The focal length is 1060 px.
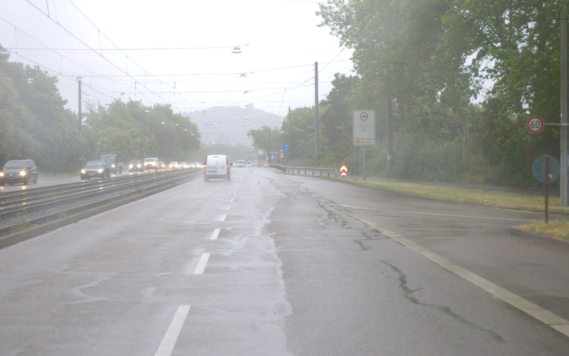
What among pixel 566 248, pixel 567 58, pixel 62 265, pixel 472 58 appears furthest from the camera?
pixel 472 58

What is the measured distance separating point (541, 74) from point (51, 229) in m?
25.0

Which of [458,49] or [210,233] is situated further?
[458,49]

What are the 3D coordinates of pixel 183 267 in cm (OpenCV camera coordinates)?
(-138, 121, 1452)

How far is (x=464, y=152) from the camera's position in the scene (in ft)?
223

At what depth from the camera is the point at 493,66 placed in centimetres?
5312

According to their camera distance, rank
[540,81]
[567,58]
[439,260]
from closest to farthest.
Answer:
[439,260], [567,58], [540,81]

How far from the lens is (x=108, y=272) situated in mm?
13873

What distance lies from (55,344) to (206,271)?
218 inches

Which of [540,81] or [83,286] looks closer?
[83,286]

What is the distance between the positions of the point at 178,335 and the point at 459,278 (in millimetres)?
5407

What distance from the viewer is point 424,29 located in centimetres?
5376

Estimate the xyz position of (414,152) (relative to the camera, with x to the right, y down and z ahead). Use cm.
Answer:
(952, -184, 7747)

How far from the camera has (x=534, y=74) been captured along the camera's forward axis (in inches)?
1659

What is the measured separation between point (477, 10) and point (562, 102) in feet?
35.1

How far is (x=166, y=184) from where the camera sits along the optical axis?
47.9m

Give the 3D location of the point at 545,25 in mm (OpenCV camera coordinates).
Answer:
(10720, -6214, 43470)

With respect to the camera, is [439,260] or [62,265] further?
[439,260]

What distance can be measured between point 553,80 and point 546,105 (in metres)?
1.28

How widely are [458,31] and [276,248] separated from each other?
1367 inches

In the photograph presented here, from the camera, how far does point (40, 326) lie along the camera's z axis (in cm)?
936

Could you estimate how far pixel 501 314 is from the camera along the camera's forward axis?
10.4 meters

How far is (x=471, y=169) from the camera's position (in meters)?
66.1
